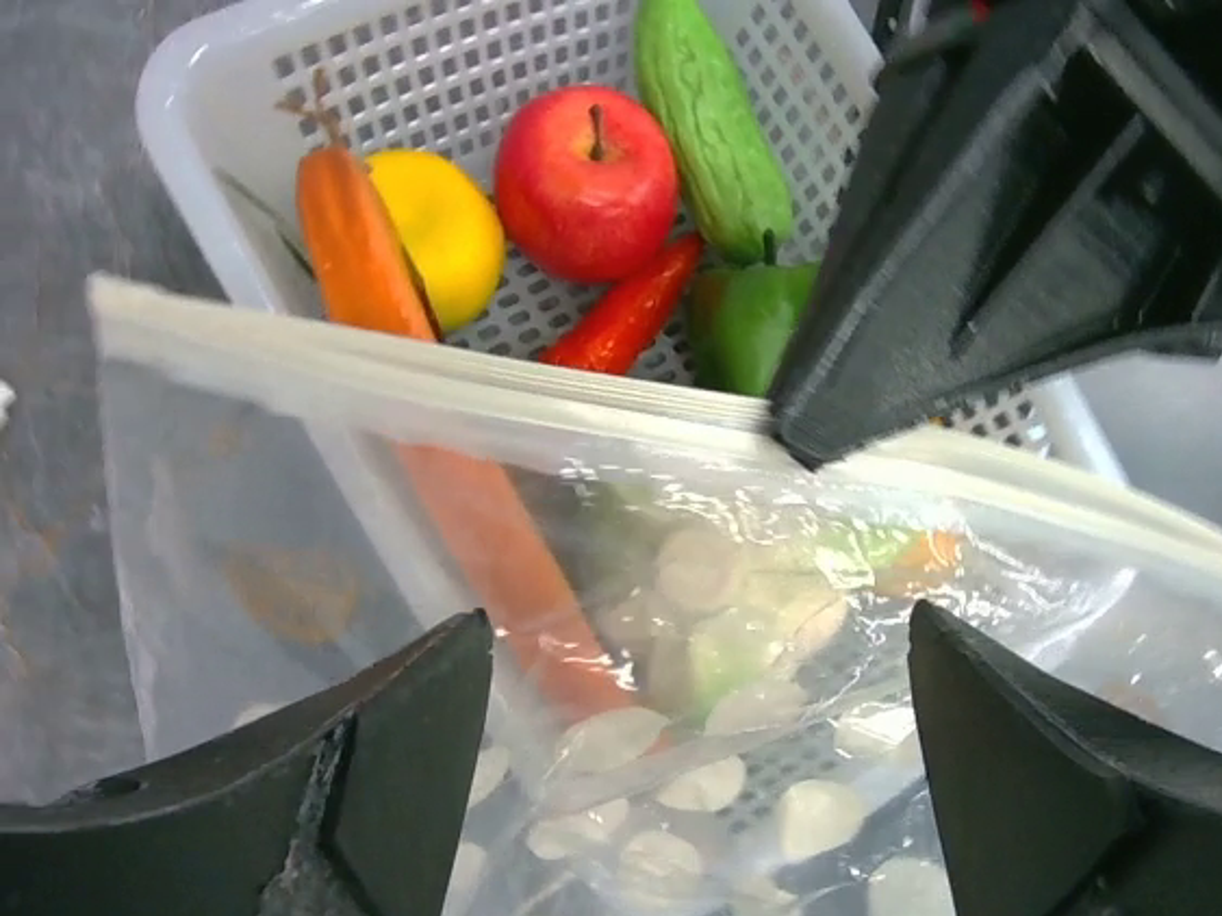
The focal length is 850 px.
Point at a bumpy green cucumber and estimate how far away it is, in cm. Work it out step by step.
Position in the image: (691, 85)
Edge pixels: (671, 143), (753, 107)
Apparent span = √((753 - 671)² + (143 - 107)²) = 90 px
Real span ≈ 4.0 cm
Depth = focal length × real span / apparent span = 850 × 4.0 / 90 = 37.8 cm
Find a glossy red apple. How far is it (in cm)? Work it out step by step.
Position in the image: (587, 185)
Edge pixels: (586, 85), (586, 281)
Apparent span = 281 - 85 = 196 px
Real span ≈ 7.8 cm
Depth = focal length × real span / apparent span = 850 × 7.8 / 196 = 33.8 cm
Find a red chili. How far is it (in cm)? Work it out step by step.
Position in the image: (611, 337)
Edge pixels: (611, 289), (654, 335)
Apparent span = √((654 - 611)² + (335 - 289)²) = 63 px
Real span ≈ 2.8 cm
Depth = focal length × real span / apparent span = 850 × 2.8 / 63 = 37.8 cm
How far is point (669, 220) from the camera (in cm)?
36.6
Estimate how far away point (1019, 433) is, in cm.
36.8
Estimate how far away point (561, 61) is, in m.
0.376
